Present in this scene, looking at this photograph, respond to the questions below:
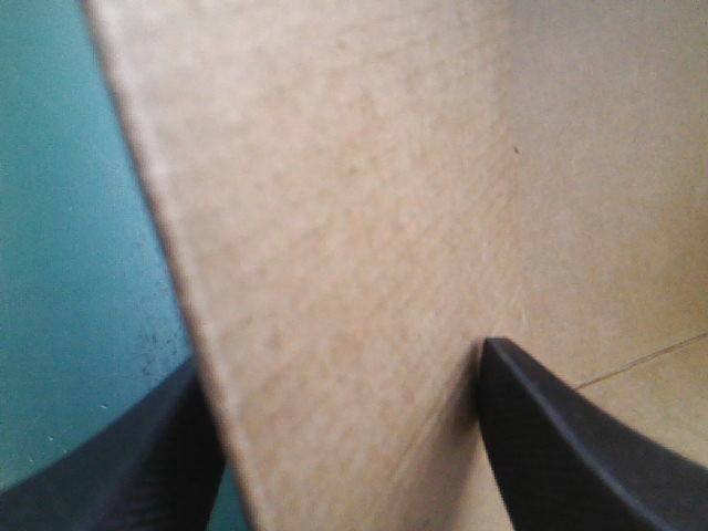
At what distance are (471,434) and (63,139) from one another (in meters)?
0.33

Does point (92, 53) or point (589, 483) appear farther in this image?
point (92, 53)

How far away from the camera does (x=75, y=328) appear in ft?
1.05

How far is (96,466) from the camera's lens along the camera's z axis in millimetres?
73

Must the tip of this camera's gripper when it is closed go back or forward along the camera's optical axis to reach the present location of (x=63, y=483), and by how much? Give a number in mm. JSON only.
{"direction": "back", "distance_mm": 51}

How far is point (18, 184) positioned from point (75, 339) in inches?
4.05

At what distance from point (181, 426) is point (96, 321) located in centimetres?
26.3

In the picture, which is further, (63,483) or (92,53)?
(92,53)

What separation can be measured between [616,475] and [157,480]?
0.202ft

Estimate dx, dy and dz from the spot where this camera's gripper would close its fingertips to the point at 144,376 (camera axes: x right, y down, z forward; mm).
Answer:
(-120, 49, 199)

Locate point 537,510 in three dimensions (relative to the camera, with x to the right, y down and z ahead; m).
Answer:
(0.031, 0.044, 0.090)

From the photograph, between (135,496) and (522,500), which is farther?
(522,500)

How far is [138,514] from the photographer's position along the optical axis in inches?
2.83

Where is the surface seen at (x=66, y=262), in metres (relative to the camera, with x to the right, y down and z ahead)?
(-0.168, 0.015, 0.329)

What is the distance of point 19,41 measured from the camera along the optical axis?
36.3cm

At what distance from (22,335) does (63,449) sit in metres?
0.07

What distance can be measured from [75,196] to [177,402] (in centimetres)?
29.2

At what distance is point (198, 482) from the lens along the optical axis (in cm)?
9.8

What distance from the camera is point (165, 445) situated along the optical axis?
0.270 ft

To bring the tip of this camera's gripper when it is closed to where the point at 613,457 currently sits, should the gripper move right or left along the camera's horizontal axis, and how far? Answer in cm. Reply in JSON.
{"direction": "right", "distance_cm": 3.3}

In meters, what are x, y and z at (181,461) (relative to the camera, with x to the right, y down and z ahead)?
(-0.027, 0.037, 0.090)

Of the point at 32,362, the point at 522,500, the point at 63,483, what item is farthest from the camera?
the point at 32,362

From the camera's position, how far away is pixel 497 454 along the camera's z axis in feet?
0.35

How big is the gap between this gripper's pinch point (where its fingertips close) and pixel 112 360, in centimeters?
24.5

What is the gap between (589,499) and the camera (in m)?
0.07

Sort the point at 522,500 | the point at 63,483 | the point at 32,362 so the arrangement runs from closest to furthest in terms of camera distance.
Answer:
the point at 63,483 < the point at 522,500 < the point at 32,362

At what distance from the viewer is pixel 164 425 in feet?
0.28
